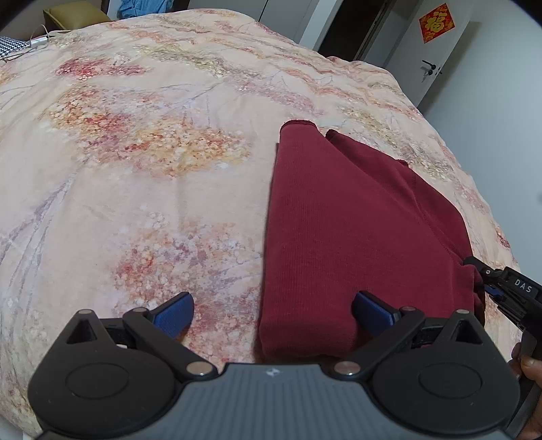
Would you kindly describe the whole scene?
A dark red piece of clothing lies folded on a bed covered with a pale, floral-patterned spread. A black gripper with blue-tinted parts reaches in from the bottom of the view, and a hand holding a black device is partly visible at the right edge. In the background there is a white door with a red and gold diamond-shaped decoration on it.
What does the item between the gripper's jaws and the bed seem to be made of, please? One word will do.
Fabric
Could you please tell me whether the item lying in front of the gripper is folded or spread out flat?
Folded
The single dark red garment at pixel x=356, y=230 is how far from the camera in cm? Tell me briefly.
Around 18.0 cm.
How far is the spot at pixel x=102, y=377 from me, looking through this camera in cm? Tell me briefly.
About 4.7 cm.
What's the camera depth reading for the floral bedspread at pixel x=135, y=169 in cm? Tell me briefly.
19.7 cm, roughly.
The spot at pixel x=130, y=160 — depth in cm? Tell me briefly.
Looks like 20.0 cm.
